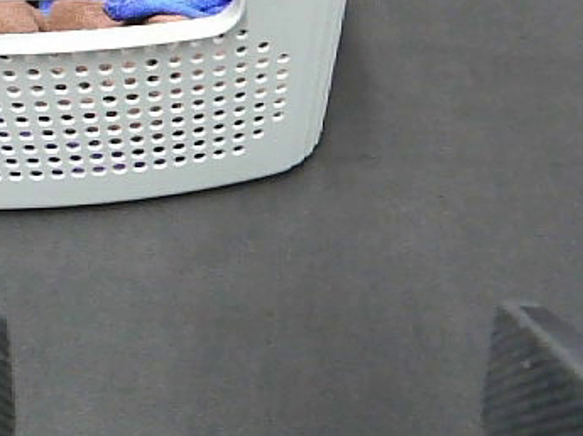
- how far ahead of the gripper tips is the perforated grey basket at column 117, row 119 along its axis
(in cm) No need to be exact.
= 27
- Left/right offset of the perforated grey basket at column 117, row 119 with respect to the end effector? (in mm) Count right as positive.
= -57
